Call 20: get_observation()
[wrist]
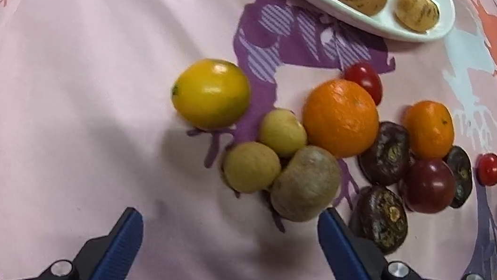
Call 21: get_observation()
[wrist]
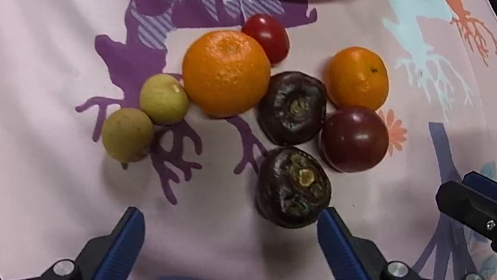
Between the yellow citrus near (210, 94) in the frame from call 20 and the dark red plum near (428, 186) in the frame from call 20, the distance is 146 mm.
